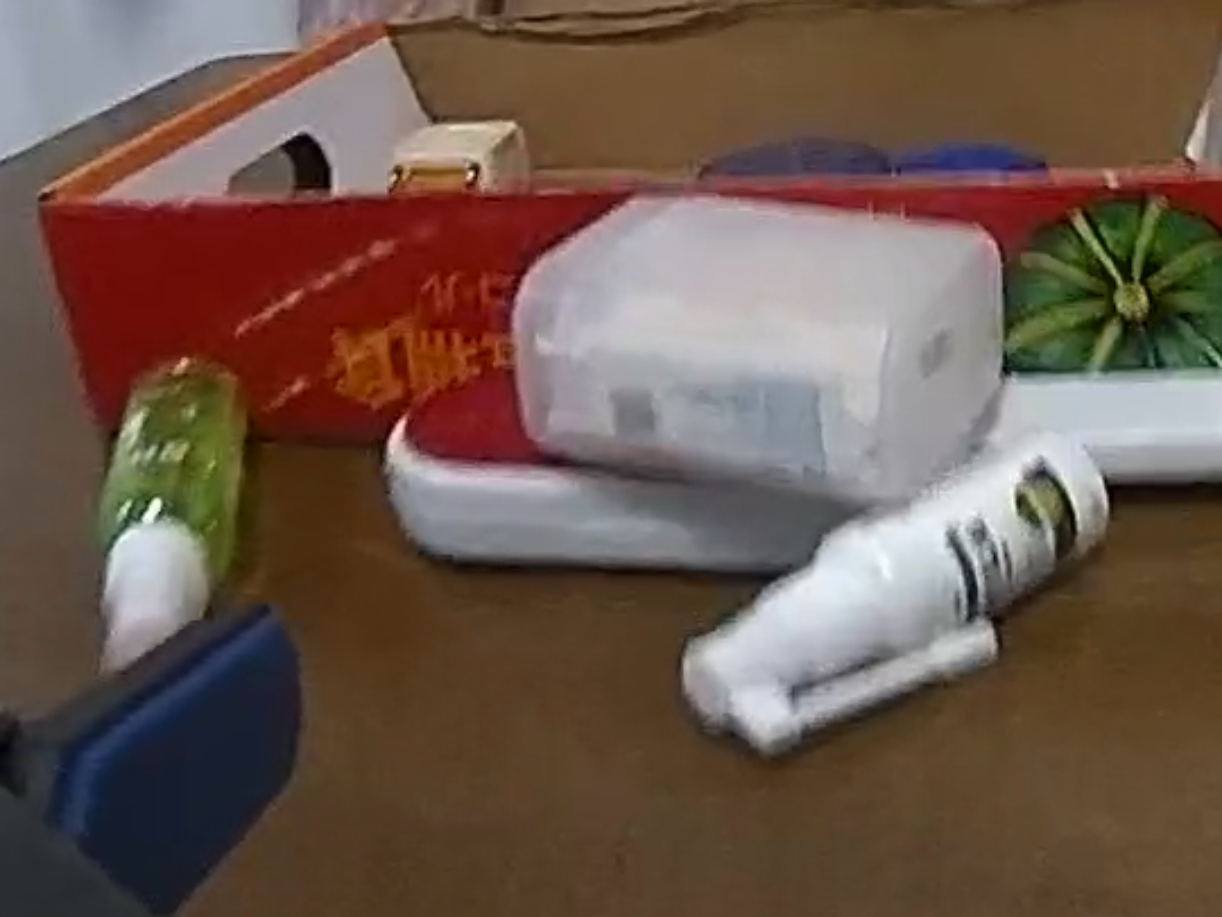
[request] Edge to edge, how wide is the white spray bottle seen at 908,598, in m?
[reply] 0.035 m
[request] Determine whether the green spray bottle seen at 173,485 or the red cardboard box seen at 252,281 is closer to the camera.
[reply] the green spray bottle
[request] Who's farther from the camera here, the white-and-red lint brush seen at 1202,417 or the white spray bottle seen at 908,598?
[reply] the white-and-red lint brush
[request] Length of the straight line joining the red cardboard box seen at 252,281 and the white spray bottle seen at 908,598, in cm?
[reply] 20.5 cm
